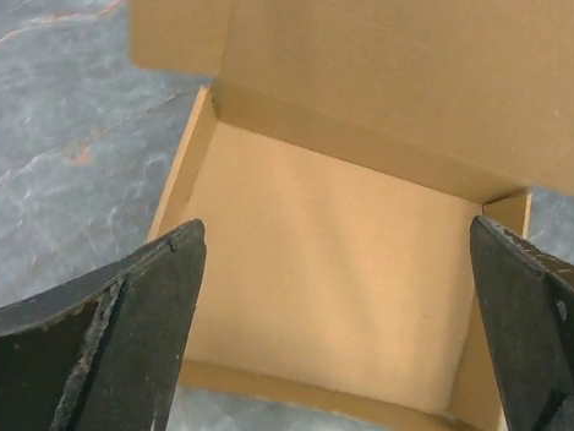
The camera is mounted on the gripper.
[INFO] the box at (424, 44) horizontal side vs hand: Right
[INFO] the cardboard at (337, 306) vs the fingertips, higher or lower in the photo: Lower
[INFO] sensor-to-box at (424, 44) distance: 27.7 centimeters
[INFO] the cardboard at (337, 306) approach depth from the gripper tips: 8.0 centimeters
